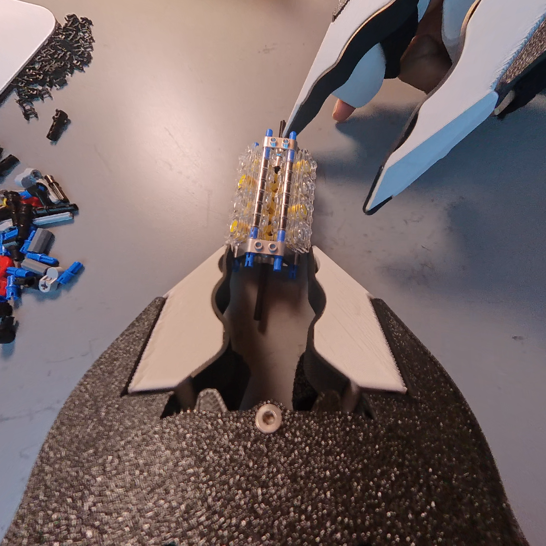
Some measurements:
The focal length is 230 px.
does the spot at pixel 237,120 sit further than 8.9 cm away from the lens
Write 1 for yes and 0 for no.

1

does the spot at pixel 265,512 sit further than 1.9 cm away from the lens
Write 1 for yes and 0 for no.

1

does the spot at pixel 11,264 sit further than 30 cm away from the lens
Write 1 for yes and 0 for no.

0

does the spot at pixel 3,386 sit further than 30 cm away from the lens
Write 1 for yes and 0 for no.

0

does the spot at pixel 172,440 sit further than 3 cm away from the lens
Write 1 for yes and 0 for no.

1

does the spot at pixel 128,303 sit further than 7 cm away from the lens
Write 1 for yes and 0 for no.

1

